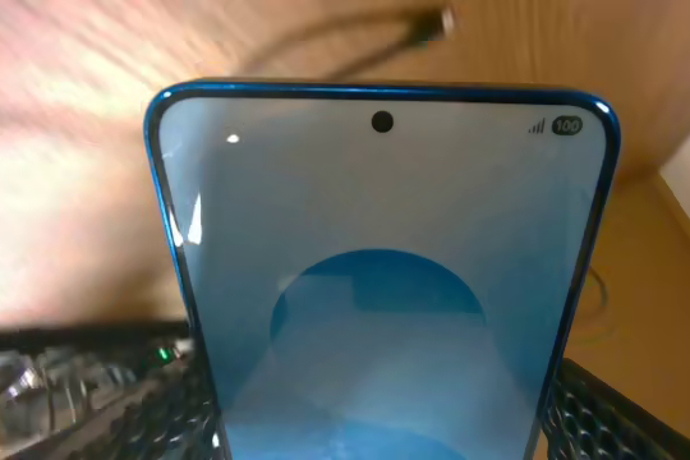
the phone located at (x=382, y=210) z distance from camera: 7.2 centimeters
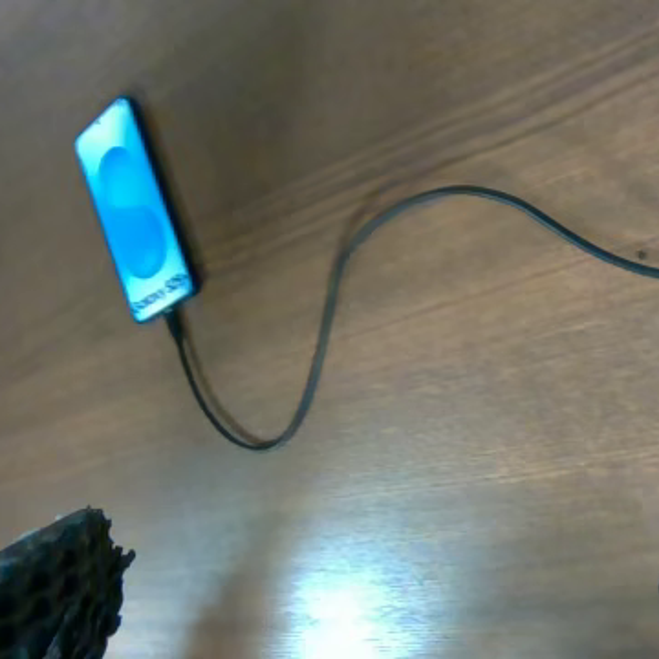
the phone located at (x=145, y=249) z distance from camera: 44.6 centimeters
